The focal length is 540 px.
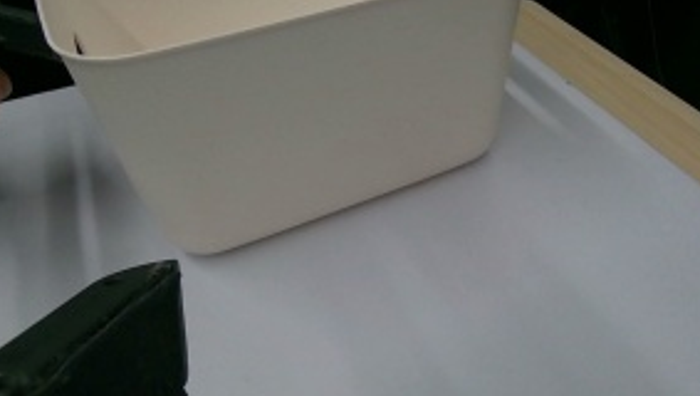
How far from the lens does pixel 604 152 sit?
0.390 m

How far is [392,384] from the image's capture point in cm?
27.3

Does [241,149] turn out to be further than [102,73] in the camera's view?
Yes

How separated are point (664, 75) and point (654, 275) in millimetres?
1179

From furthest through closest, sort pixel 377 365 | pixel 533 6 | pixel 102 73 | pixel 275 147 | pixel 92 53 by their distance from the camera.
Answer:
pixel 533 6, pixel 92 53, pixel 275 147, pixel 377 365, pixel 102 73

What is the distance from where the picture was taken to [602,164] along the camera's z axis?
0.380m

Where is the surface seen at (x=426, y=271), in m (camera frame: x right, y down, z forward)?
(0.048, 0.045, 0.326)

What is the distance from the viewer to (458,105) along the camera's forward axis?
1.111ft

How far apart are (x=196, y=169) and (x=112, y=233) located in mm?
119

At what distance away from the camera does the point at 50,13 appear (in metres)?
0.302

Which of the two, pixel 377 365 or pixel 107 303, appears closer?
pixel 107 303

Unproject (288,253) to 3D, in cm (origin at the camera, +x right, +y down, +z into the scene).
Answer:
(-3.9, 3.6, 34.6)

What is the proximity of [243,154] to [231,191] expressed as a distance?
0.085ft

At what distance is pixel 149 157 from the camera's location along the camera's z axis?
0.927ft

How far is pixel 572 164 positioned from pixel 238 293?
0.820ft

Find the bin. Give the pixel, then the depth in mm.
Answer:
(290, 102), 287 mm

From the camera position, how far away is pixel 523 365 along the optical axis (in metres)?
0.273

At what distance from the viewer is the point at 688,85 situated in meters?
1.247
